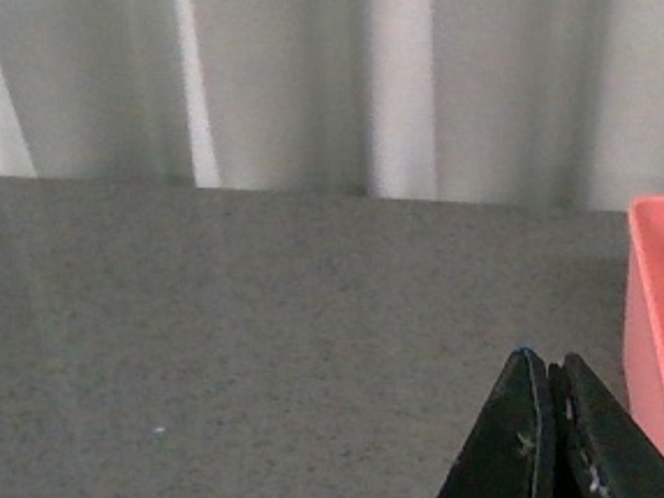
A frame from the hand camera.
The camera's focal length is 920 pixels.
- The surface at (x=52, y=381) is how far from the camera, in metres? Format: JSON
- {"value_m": 0.556}
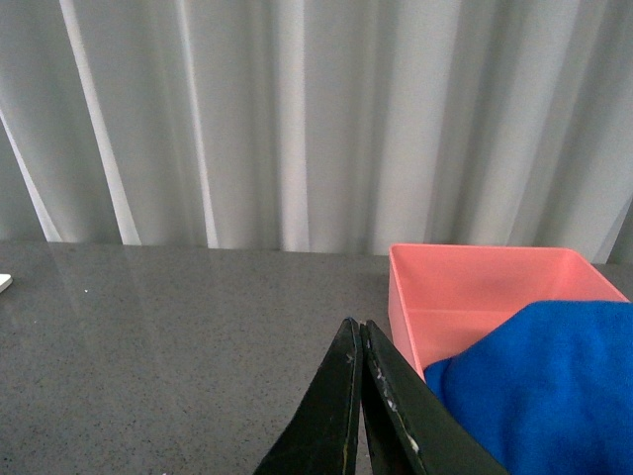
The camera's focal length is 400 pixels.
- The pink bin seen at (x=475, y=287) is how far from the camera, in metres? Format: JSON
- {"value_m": 0.538}
